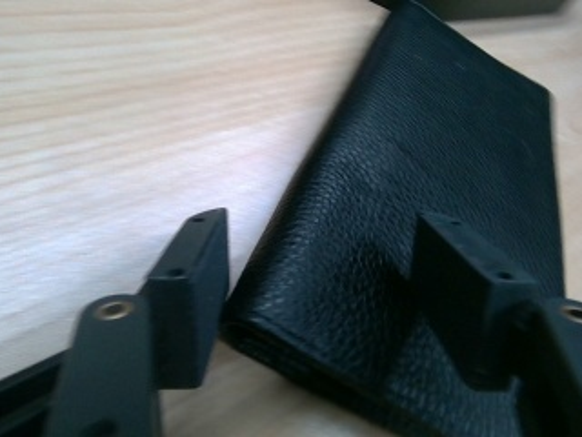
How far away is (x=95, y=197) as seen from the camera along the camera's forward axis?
10.9 cm

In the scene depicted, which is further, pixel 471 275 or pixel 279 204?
pixel 279 204

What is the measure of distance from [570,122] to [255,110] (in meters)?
0.20

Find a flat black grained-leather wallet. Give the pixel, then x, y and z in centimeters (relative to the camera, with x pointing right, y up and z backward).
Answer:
(426, 139), at (5.2, 3.0, -15.1)

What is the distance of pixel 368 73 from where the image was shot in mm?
166

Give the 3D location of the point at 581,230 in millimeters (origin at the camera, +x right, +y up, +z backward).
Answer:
(134, -5, -183)

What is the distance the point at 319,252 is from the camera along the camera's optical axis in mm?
97

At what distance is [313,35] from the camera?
18.8 cm

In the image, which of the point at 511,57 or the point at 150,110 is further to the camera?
the point at 511,57

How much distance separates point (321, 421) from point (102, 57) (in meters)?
0.14

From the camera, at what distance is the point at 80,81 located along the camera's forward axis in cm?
12.7

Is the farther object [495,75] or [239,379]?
[495,75]

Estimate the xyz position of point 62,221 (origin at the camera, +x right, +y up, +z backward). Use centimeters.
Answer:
(-6.0, -0.1, -10.2)

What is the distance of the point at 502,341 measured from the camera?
0.07 m

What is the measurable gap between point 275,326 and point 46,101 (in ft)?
0.33

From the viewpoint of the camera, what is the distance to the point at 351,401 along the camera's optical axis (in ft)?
0.29

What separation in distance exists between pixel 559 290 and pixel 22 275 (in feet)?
0.53

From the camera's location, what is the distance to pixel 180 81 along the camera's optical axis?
143 millimetres
